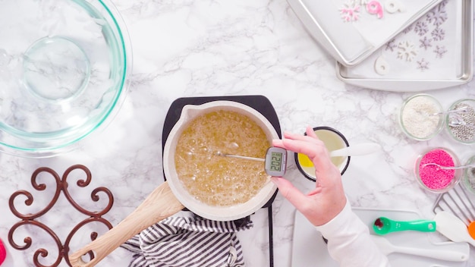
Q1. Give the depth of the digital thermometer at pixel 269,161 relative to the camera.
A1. 1.09 m

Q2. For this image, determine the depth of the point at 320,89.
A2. 1.25 m

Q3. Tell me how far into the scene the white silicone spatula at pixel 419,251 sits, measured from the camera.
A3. 1.25 m

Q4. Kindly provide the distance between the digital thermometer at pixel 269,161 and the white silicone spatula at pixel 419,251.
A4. 0.36 m

